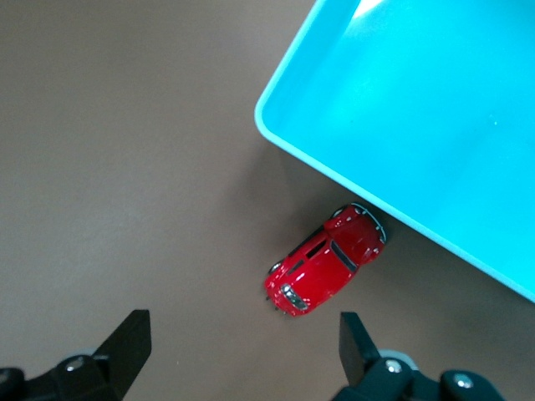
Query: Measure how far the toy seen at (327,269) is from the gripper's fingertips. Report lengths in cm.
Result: 10.3
